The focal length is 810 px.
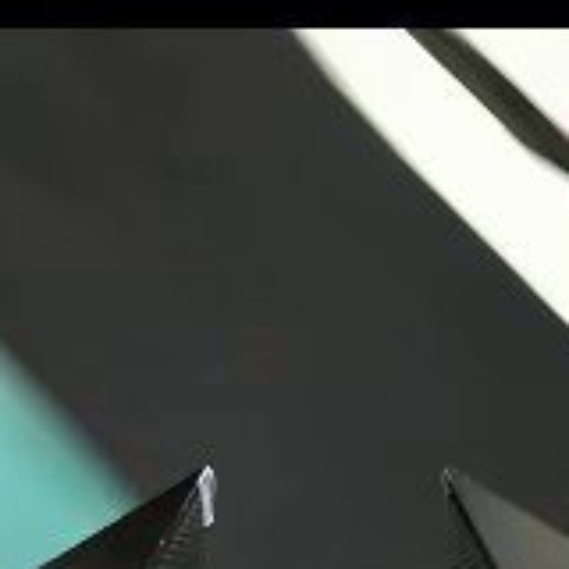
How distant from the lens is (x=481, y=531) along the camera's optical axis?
14.1 cm

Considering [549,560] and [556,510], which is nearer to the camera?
[549,560]

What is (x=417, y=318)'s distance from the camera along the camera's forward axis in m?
0.44

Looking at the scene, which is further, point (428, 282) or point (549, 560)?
point (428, 282)

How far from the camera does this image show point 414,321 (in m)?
0.44

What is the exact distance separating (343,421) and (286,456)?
3.8 centimetres

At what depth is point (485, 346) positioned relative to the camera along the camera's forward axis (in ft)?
1.39

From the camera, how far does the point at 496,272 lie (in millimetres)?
431

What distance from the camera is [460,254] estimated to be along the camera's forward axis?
17.22 inches

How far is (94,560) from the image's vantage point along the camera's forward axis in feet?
0.38

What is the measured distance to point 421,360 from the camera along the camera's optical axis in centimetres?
43.2

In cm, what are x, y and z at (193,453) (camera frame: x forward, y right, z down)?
(45.9, -5.2, 9.6)

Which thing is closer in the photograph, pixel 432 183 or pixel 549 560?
pixel 549 560

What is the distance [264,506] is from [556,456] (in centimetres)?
15.6

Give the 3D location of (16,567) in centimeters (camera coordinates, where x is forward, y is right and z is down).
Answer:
(48.1, -16.4, 17.2)

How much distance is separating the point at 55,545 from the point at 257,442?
144mm

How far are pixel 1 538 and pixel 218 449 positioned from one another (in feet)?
0.50

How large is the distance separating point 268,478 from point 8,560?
0.17m

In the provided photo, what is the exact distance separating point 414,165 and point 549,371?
0.13 metres

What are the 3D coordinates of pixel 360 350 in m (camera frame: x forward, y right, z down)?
(0.442, 0.042, 0.036)

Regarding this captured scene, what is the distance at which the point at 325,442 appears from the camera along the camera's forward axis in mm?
438
